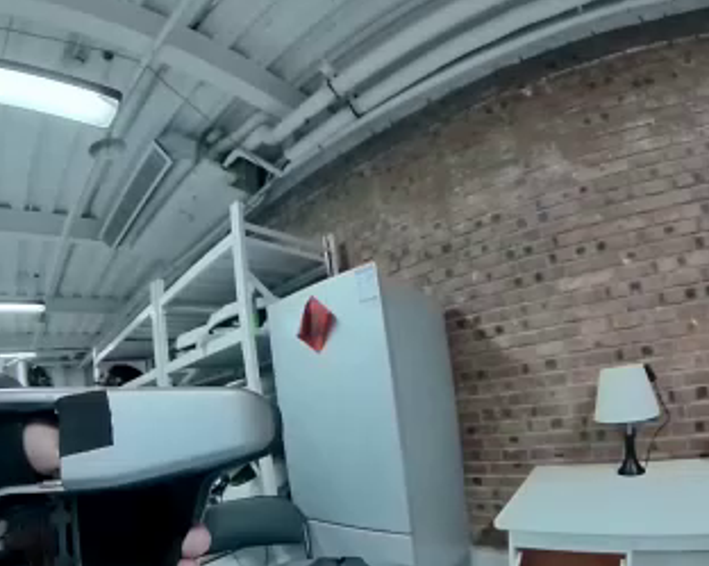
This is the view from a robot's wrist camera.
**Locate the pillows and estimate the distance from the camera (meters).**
I can't tell, because I don't see any pillows.

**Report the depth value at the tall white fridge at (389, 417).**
0.92 metres

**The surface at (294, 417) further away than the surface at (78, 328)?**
no

